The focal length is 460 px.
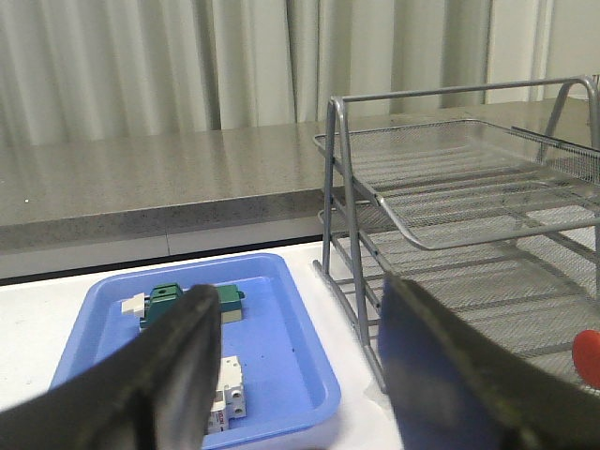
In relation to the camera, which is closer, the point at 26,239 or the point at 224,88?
the point at 26,239

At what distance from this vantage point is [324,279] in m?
0.640

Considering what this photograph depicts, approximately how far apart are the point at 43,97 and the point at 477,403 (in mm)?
1258

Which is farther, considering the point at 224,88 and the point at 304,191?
the point at 224,88

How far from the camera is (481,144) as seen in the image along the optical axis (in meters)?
0.683

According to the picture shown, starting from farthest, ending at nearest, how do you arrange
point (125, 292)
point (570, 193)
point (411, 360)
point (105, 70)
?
point (105, 70) → point (125, 292) → point (570, 193) → point (411, 360)

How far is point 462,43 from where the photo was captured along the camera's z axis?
3.997 ft

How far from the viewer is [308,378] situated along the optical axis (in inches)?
17.77

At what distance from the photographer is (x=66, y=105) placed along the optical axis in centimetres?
113.8

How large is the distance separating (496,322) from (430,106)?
83.9cm

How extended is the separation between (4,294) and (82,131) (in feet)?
1.953

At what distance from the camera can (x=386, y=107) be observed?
123.0 cm

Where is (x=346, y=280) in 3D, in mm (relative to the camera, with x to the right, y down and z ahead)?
(61, 103, 619)

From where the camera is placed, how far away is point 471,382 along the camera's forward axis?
73 millimetres

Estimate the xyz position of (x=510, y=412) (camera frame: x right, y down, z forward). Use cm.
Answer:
(2.9, 2.9, 6.4)

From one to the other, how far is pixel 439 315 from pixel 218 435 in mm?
337

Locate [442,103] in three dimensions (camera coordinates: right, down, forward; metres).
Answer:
(0.388, -0.275, 1.261)

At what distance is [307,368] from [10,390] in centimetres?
30.7

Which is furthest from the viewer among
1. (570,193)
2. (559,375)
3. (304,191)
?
(304,191)

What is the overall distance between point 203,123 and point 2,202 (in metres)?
0.530

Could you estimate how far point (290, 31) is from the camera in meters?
1.143

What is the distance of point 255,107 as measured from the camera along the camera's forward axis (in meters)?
1.177

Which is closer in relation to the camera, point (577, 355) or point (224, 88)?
point (577, 355)
